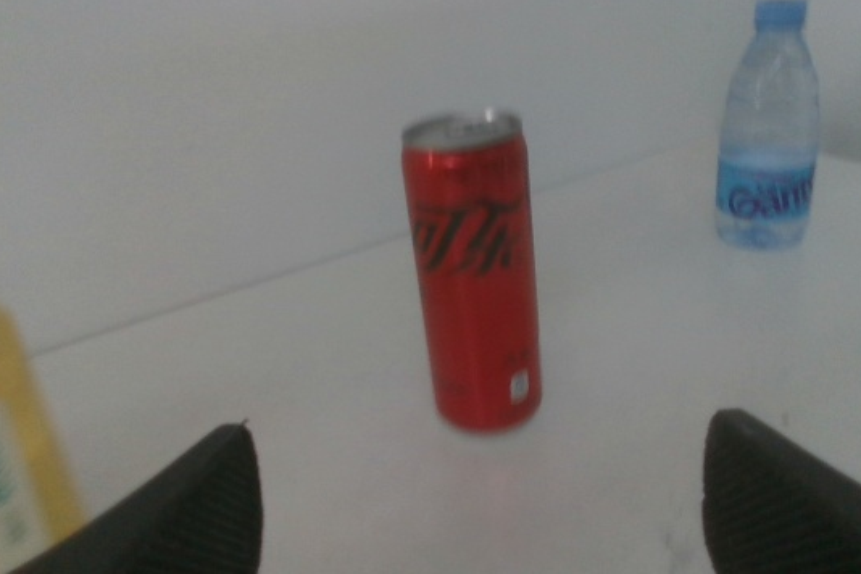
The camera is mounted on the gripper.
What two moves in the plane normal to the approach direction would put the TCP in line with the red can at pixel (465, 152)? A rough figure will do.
Move 0 cm left and 2 cm up.
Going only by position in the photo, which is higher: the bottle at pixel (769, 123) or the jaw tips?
The bottle at pixel (769, 123) is higher in the photo.
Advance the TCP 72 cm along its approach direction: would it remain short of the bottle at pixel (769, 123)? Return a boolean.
false
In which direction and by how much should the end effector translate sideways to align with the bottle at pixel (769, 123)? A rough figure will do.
19 cm right, roughly.
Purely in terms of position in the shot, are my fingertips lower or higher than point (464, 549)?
In the shot, the fingertips appear higher than point (464, 549).
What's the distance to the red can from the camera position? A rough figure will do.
29 cm, roughly.
